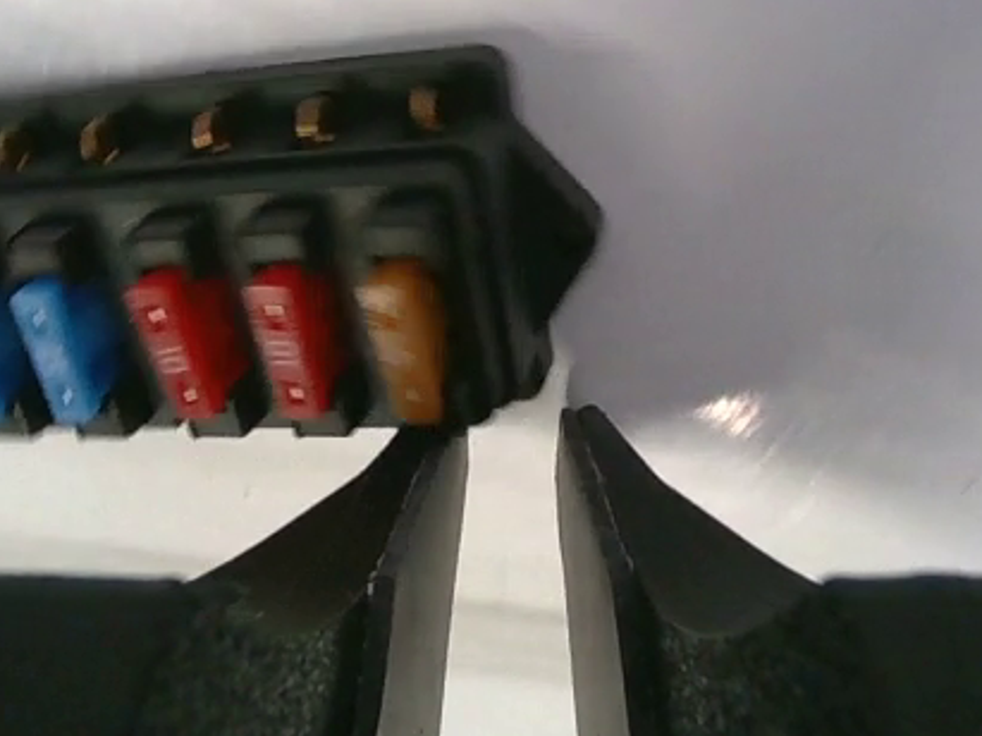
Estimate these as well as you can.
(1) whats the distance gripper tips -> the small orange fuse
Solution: around 40 millimetres
